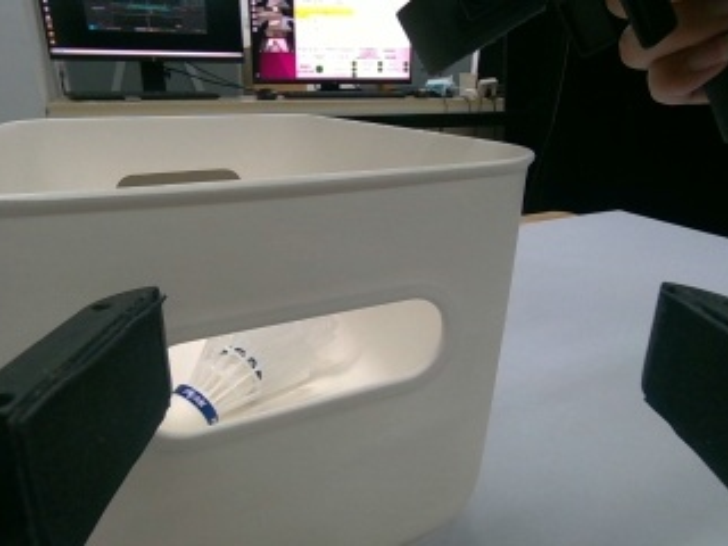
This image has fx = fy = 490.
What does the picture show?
A white bin with a shuttlecock inside stands on a pale surface between dark gripper jaws, with monitors and part of a hand in the background.
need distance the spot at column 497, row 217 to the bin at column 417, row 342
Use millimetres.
110 millimetres
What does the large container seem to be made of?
white plastic
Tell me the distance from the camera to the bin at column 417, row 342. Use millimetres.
244 millimetres
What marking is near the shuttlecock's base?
a blue band with white lettering
